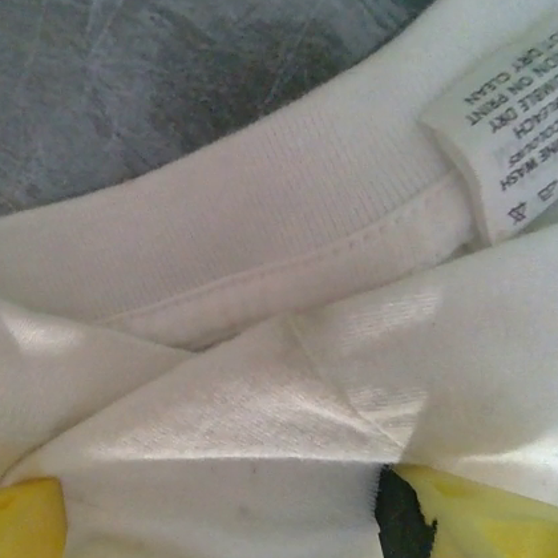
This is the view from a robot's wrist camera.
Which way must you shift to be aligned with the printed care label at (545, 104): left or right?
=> right
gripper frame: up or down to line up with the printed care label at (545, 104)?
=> up
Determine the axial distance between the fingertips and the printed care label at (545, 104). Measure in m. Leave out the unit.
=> 0.007
